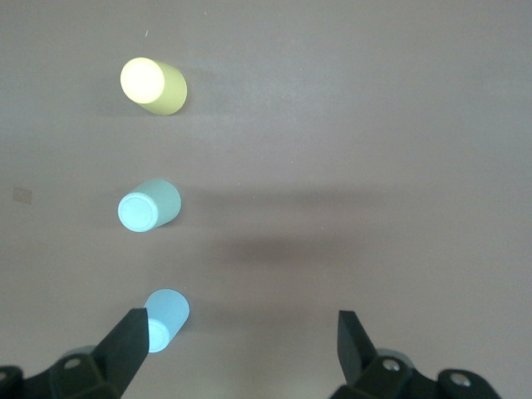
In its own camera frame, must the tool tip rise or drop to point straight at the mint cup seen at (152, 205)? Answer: Up
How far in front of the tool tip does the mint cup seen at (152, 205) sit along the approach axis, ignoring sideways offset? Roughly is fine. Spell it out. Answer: Twenty-eight centimetres
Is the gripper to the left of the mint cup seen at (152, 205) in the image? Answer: No
